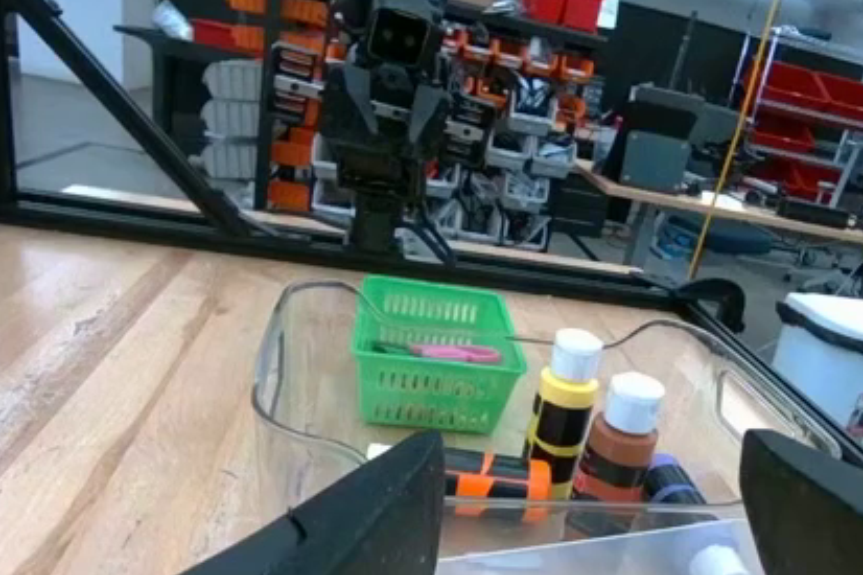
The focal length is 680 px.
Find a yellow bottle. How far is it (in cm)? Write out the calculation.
Position in the image: (567, 396)
Opposite edges: (547, 462), (584, 331)
Size in pixels = √((584 - 547)² + (462 - 331)²) = 136 px
Actual size ≈ 7.7 cm
Distance from the camera = focal length × actual size / size in pixels = 680 × 7.7 / 136 = 38.5 cm
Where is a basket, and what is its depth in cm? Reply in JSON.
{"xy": [423, 392], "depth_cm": 43.7}
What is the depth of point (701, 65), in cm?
525.7
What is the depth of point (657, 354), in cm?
67.5
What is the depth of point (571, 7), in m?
2.265
